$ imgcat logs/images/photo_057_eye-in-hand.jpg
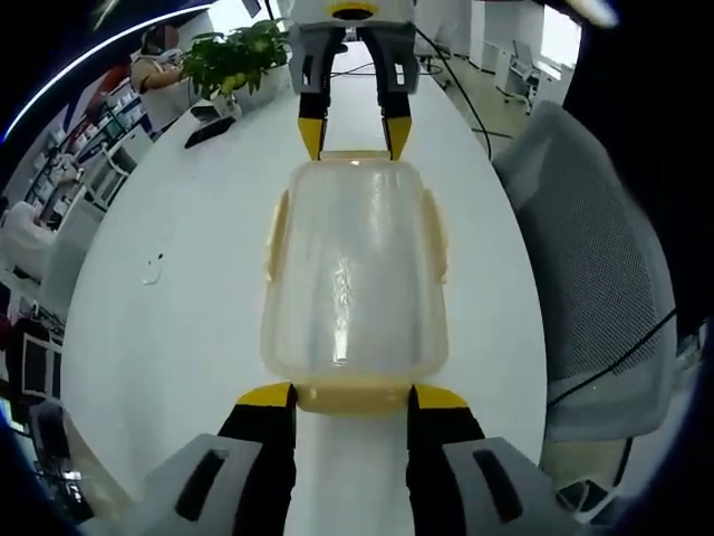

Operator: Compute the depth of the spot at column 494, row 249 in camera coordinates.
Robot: The depth is 260mm.
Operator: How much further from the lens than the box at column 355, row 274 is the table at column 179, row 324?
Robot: My estimate is 72mm.
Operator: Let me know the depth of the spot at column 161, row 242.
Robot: Looks like 337mm.
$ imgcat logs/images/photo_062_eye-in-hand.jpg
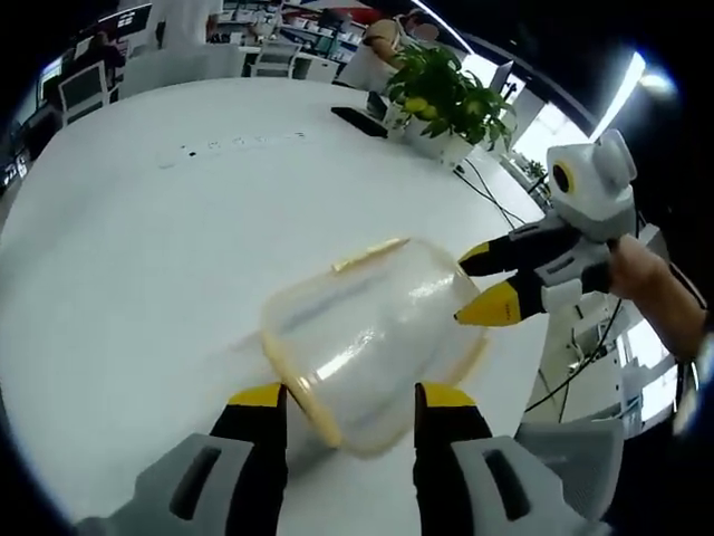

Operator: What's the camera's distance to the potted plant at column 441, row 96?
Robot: That's 426mm.
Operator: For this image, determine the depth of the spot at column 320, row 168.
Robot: Somewhere near 341mm.
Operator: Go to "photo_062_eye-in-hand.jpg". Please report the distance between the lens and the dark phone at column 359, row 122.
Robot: Close to 530mm.
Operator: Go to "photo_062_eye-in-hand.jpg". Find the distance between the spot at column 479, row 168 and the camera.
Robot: It's about 830mm away.
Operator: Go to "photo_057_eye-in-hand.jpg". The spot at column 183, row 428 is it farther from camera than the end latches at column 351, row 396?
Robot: Yes.
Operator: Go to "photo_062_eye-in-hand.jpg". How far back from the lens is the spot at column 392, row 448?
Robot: Around 161mm.
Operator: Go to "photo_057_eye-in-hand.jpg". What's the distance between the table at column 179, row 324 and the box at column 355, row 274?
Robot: Straight line: 266mm.
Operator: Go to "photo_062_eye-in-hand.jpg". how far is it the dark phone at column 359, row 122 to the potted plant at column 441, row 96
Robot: Around 226mm, point to point.
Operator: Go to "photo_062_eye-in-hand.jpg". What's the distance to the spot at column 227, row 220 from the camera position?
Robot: The camera is 222mm from the spot at column 227, row 220.
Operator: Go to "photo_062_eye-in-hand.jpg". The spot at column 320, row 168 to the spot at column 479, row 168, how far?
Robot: Looks like 816mm.
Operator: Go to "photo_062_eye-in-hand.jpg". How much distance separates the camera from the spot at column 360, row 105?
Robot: 690mm.
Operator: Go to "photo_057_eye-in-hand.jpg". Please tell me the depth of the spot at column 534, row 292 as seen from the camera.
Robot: I'd estimate 230mm.
